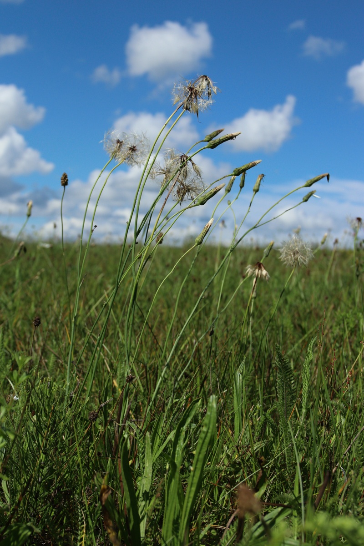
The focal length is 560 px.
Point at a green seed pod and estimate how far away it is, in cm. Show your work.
Pixel: (222, 139)
Endpoints: (206, 147), (239, 133)
Apparent span = √((239 - 206)² + (147 - 133)²) = 36 px
Actual span ≈ 2.4 cm
Distance = focal length · actual span / apparent span = 560 · 2.4 / 36 = 37.3 cm
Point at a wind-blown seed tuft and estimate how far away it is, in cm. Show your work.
Pixel: (295, 252)
Endpoints: (279, 251), (312, 253)
Apparent span = √((312 - 279)² + (253 - 251)²) = 33 px
Actual span ≈ 3.0 cm
Distance = focal length · actual span / apparent span = 560 · 3.0 / 33 = 50.9 cm
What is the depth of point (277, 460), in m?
0.38
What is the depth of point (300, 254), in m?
0.50
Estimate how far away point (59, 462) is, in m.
0.37
